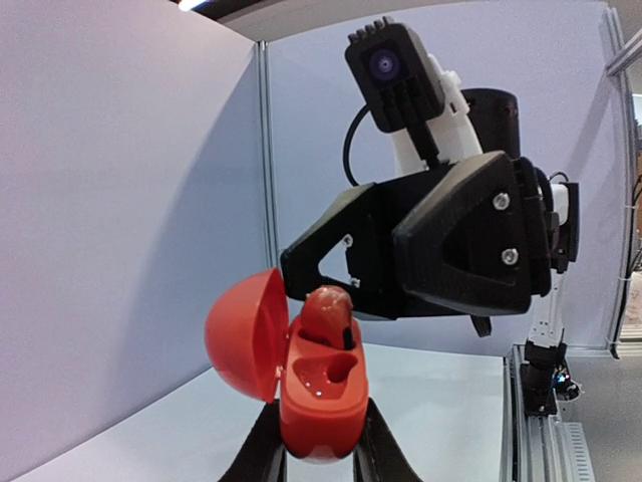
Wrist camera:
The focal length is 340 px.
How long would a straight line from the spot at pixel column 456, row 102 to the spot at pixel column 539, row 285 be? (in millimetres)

97 millimeters

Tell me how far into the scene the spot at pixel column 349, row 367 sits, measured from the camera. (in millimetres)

82 millimeters

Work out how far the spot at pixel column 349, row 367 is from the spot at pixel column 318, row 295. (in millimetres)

21 millimeters

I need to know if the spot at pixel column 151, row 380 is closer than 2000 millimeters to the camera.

yes

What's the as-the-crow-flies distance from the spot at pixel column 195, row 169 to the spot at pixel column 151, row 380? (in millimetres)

508 millimeters

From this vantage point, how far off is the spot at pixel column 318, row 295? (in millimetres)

92 millimeters

